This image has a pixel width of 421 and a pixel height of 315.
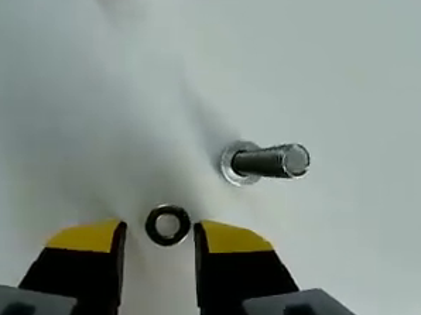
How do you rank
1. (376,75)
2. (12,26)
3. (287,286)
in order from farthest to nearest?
(376,75) → (12,26) → (287,286)

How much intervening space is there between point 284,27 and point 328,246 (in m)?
0.118

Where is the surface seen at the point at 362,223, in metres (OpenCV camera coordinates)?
(0.087, 0.041, 0.152)

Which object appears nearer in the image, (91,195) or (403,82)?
(91,195)

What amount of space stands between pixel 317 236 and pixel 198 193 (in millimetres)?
68

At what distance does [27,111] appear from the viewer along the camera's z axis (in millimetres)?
120

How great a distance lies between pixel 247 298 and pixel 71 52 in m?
0.127

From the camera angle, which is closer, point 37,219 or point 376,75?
point 37,219

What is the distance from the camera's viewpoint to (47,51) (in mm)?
122

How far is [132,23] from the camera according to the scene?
13.0 centimetres

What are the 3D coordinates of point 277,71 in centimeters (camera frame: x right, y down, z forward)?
(3.5, -4.2, 14.4)

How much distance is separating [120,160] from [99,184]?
15 millimetres

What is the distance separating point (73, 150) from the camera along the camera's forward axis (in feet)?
0.408

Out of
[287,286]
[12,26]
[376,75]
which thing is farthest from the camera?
[376,75]

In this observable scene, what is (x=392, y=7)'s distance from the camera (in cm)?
16.6

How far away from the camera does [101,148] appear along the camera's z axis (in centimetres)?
12.7

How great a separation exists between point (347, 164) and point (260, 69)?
69mm

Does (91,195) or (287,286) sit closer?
(287,286)

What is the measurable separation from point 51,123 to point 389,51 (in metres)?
0.201

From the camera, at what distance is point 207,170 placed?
136 mm

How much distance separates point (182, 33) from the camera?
13.5cm

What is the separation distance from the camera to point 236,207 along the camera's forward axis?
13.8 cm

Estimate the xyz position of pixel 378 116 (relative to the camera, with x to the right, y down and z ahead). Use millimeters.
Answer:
(100, -18, 156)
